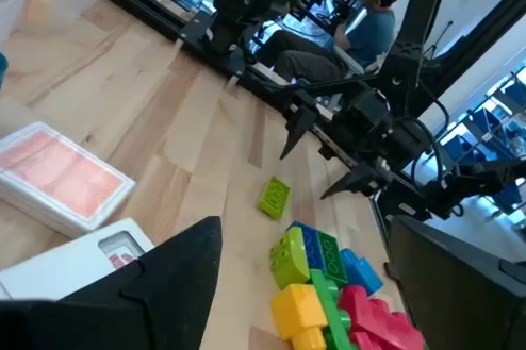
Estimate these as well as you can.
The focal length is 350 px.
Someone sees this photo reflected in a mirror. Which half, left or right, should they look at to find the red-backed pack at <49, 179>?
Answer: right
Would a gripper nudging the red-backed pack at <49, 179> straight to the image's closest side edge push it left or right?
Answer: left
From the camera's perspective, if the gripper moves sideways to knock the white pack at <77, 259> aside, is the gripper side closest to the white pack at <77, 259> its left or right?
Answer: left
